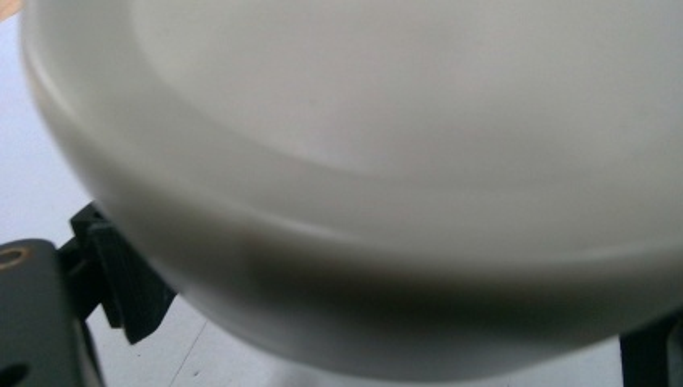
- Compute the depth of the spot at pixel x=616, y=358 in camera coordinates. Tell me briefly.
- Measured from the camera, the spot at pixel x=616, y=358 is 0.177 m away.
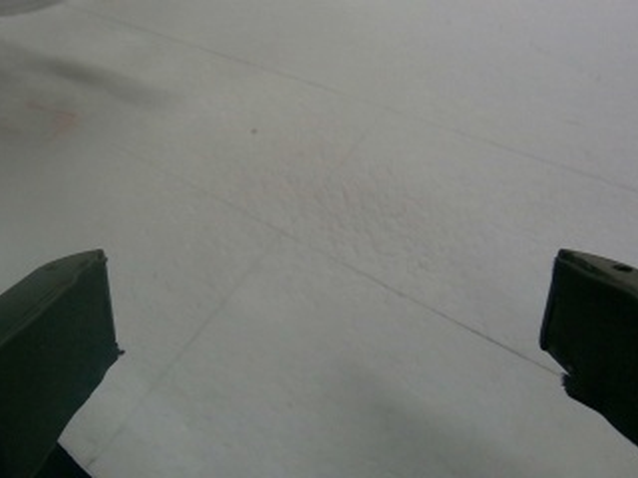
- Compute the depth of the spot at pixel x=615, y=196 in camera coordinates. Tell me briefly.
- Measured from the camera, the spot at pixel x=615, y=196 is 0.189 m away.
